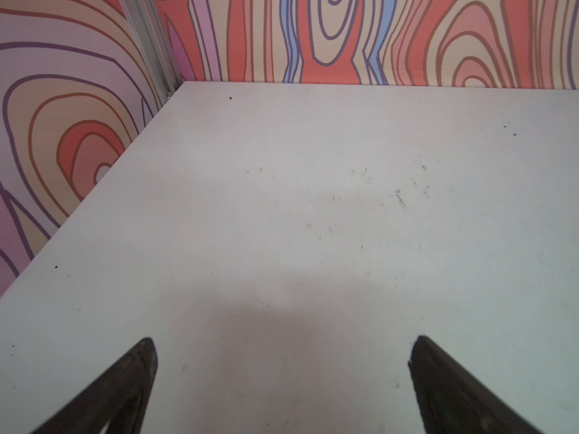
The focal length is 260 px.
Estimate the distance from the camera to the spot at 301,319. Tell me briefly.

The spot at 301,319 is at a depth of 17.3 cm.

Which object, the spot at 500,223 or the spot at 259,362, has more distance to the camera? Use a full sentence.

In this photo, of the spot at 500,223 and the spot at 259,362, the more distant one is the spot at 500,223.

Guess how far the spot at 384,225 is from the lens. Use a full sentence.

The spot at 384,225 has a depth from the camera of 21.7 cm.

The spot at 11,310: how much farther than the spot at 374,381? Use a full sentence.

In this image, the spot at 11,310 is behind the spot at 374,381 by roughly 3.5 cm.

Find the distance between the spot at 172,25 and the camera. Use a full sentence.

The spot at 172,25 lies at roughly 38.5 cm from the camera.

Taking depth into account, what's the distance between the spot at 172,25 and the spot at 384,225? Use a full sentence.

Measured in 3D, the distance from the spot at 172,25 to the spot at 384,225 is 42.3 cm.

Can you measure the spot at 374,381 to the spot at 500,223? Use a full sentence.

In the real scene, the spot at 374,381 and the spot at 500,223 are separated by 16.2 cm, point to point.

